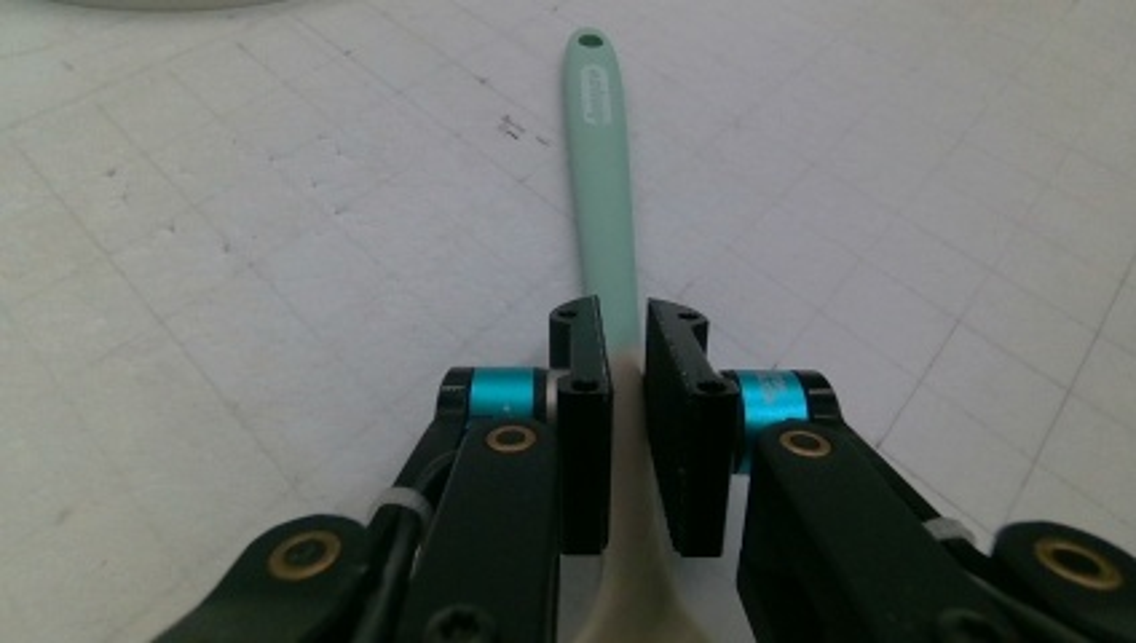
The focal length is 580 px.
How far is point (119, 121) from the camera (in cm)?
14.5
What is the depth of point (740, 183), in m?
0.146
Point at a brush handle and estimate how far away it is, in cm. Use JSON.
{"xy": [593, 84], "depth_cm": 15.3}
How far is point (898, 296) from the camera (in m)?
0.130
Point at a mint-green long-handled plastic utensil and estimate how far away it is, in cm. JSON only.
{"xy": [636, 614], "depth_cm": 8.4}
